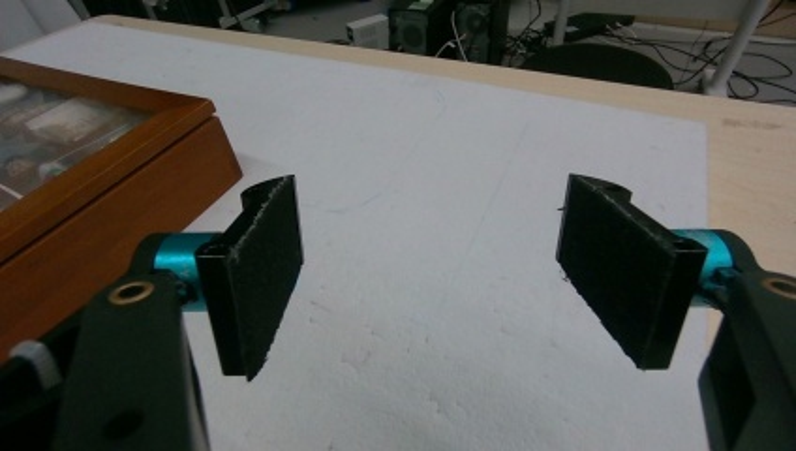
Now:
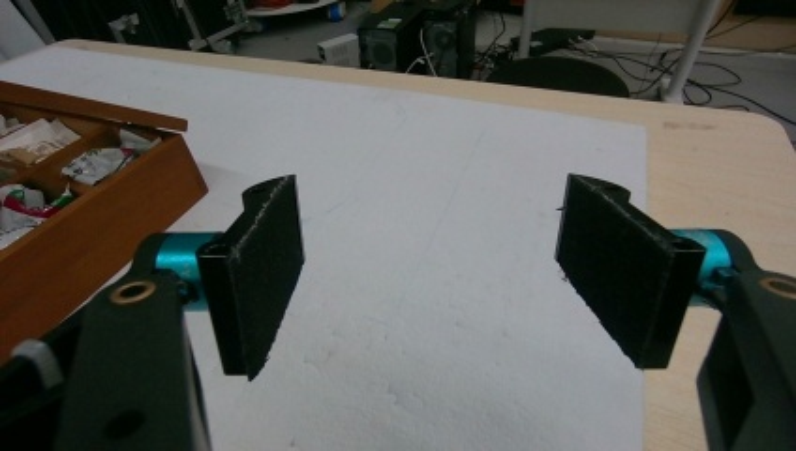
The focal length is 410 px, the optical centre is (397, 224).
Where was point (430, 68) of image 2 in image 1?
[461, 52]
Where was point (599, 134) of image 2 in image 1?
[654, 131]
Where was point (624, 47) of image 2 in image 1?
[665, 35]
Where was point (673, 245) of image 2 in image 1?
on the gripper
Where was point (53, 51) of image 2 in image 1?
[89, 27]
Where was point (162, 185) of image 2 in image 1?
[198, 169]
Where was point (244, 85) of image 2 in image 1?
[279, 66]
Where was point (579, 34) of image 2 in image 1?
[617, 20]
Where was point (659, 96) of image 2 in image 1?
[702, 88]
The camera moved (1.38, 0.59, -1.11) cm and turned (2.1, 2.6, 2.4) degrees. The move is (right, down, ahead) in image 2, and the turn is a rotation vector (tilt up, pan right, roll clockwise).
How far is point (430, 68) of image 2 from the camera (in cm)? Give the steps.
Match in image 1: (461, 52)
Lens distortion: small
Corrected for the turn = (461, 52) rotated by (-2.1, -2.6, -2.4) degrees = (434, 68)
Disparity in x = 434 - 430 = 4 px, too small to triangulate
Estimated depth ≈ 168.2 cm
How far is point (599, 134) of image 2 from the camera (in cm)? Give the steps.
Match in image 1: (654, 131)
Lens distortion: small
Corrected for the turn = (654, 131) rotated by (-2.1, -2.6, -2.4) degrees = (623, 139)
Disparity in x = 623 - 599 = 24 px
Pixels from centre = 623 - 397 = 226 px
Depth = (focal length * move right - pixels from centre * move ahead) / disparity = (410 * 1.38 - 226 * (-1.11)) / 24 = (565.8 - (-250.86)) / 24 = 816.66 / 24 = 34.0 cm
